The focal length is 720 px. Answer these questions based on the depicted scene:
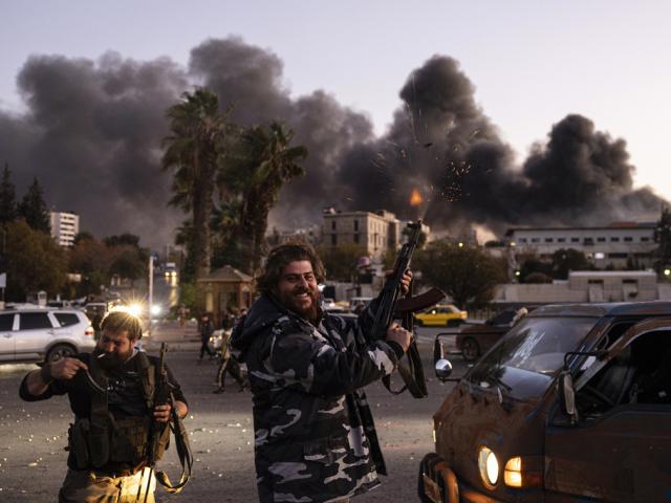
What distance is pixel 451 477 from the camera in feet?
13.6

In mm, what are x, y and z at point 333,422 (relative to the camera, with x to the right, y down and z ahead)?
(-6, 679, 2859)

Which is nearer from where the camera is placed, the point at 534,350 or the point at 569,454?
the point at 569,454

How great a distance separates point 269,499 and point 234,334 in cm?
68

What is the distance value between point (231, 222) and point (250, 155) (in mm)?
8834

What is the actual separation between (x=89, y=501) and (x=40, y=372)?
27.8 inches

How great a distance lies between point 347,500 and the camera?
288cm

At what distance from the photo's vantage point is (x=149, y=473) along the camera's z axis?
387 centimetres

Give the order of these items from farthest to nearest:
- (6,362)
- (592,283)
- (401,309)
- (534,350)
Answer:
(592,283), (6,362), (534,350), (401,309)

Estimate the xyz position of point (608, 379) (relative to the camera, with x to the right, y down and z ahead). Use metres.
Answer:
(1.46, 0.69, 3.87)

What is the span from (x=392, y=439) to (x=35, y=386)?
19.4ft

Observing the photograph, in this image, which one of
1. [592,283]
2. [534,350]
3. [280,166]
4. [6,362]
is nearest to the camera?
[534,350]

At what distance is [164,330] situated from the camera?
3519 cm

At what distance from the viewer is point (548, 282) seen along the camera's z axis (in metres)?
77.4

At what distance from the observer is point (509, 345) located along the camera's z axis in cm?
484

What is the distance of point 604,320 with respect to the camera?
13.1ft

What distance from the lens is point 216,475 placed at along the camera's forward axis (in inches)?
280

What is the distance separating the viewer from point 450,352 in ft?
76.3

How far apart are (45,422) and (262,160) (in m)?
29.0

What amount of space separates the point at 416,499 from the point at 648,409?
10.4 feet

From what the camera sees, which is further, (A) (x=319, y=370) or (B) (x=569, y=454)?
(B) (x=569, y=454)

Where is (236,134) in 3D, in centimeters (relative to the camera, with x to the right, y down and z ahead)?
(-552, -651, 4019)

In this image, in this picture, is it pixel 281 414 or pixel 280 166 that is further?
pixel 280 166
